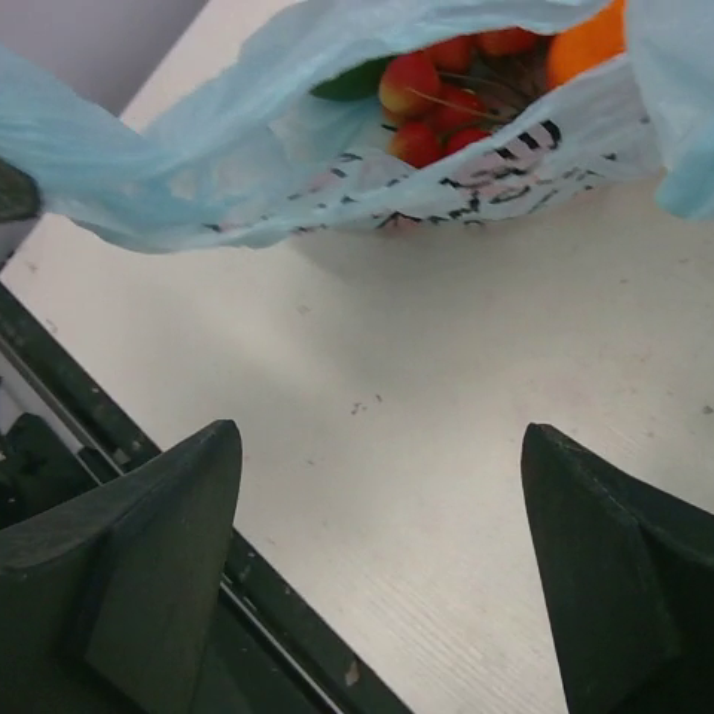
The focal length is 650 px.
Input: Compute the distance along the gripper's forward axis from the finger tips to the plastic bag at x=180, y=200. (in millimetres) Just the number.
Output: 115
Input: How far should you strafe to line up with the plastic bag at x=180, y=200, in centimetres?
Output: left 7.5
